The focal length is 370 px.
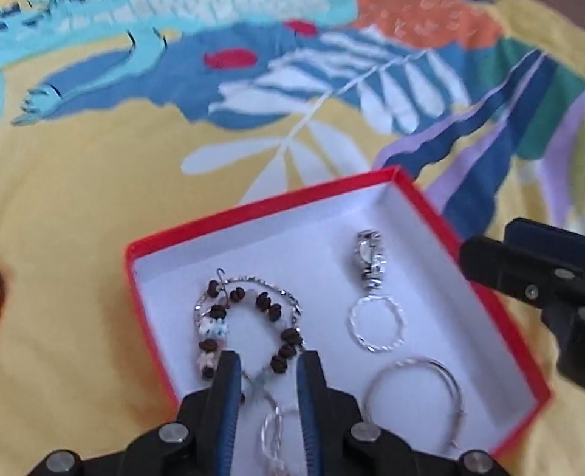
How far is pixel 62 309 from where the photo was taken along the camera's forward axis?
20.1 cm

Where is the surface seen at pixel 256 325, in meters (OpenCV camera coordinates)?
(-0.022, 0.053, 0.222)

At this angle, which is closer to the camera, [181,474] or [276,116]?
[181,474]

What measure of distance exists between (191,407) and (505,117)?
46.8cm

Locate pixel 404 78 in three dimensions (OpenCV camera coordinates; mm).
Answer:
(140, -197, 418)

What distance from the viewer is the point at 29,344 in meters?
0.184

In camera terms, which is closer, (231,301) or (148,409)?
(148,409)

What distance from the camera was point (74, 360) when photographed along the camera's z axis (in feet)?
0.607

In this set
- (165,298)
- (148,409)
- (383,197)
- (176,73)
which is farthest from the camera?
(176,73)

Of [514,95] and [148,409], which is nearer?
[148,409]

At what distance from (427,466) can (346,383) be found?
14.9 cm

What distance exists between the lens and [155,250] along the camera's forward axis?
208 mm

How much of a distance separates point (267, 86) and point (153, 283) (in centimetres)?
22.8

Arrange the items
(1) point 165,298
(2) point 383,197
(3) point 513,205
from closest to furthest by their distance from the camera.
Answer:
(1) point 165,298, (2) point 383,197, (3) point 513,205

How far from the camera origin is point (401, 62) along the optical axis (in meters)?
0.442

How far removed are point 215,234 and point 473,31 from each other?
1.611 feet

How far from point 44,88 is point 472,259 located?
0.435 meters

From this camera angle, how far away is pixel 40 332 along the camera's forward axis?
19.0 centimetres

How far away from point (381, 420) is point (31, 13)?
2.596 ft

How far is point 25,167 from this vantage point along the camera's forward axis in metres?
0.260

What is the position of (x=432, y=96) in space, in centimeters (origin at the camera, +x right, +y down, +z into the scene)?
(16.7, -16.9, 40.2)

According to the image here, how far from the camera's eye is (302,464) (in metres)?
0.178

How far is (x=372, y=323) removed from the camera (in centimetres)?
23.6
